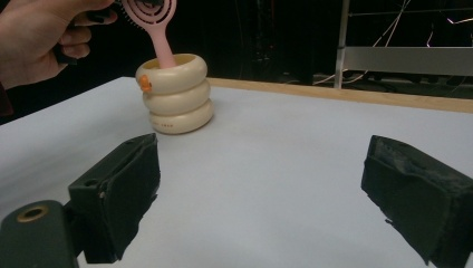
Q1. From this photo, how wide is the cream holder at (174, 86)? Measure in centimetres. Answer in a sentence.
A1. For the cream holder at (174, 86), the width is 9.7 cm.

